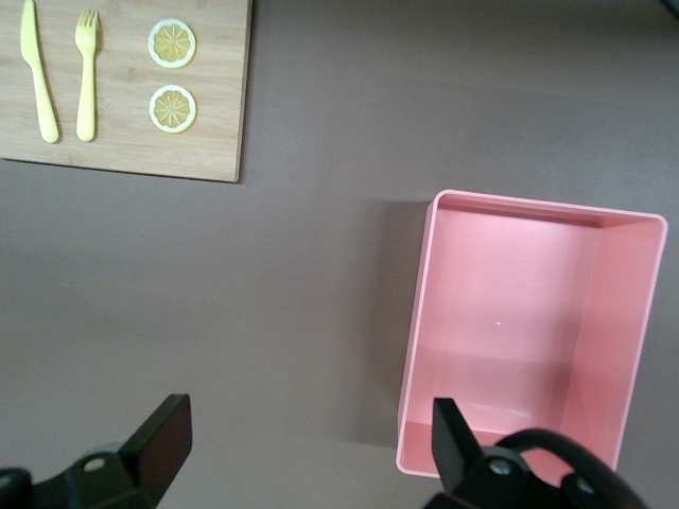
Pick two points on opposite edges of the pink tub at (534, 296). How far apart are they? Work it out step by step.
True span ≈ 24.5 cm
Edge pixels: (412, 326), (637, 359)
Span in the image = √((637 - 412)² + (359 - 326)²) = 227 px
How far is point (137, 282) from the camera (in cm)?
55.4
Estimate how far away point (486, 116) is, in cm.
50.6
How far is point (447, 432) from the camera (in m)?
0.126
